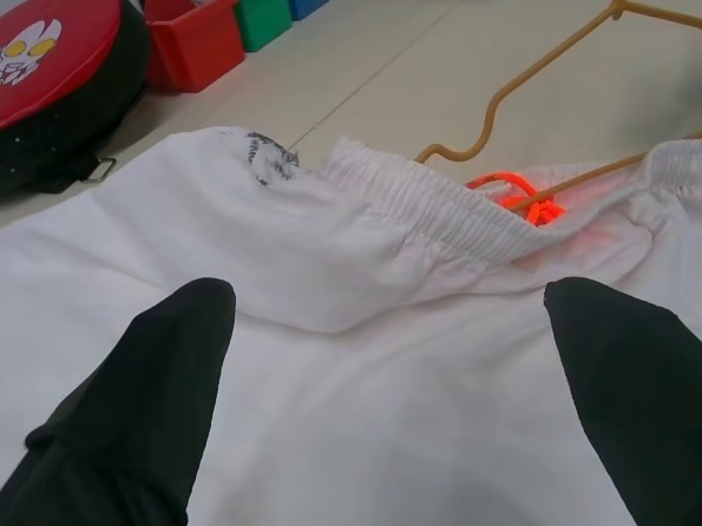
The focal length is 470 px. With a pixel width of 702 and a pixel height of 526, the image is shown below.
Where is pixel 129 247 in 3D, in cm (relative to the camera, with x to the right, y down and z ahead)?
(-12.0, -0.9, 25.0)

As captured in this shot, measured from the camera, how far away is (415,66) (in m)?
0.475

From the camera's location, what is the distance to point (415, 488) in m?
0.170

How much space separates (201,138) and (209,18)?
336 millimetres

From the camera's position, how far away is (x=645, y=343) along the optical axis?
0.233 ft

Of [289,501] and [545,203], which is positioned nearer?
[289,501]

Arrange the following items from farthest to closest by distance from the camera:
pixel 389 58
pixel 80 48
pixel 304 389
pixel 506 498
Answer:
1. pixel 389 58
2. pixel 80 48
3. pixel 304 389
4. pixel 506 498

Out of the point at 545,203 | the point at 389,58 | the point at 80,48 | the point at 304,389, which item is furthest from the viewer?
the point at 389,58

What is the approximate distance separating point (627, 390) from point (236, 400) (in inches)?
6.53

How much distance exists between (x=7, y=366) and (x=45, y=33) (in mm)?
317

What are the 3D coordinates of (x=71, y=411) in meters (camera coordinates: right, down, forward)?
(-0.037, 0.020, 0.061)

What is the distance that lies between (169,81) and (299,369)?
0.422 meters

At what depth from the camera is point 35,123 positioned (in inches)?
13.91

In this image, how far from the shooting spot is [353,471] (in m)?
0.178

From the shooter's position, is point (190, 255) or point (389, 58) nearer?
point (190, 255)

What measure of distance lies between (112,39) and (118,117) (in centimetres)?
6.6

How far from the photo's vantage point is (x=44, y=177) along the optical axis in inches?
15.21

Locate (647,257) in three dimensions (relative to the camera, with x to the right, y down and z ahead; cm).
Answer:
(14.1, -0.3, 21.8)

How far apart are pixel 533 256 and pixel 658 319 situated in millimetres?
161

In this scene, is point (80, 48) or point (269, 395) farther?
point (80, 48)

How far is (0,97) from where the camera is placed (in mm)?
359

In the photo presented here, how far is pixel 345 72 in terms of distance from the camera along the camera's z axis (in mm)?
487

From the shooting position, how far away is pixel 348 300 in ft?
0.727
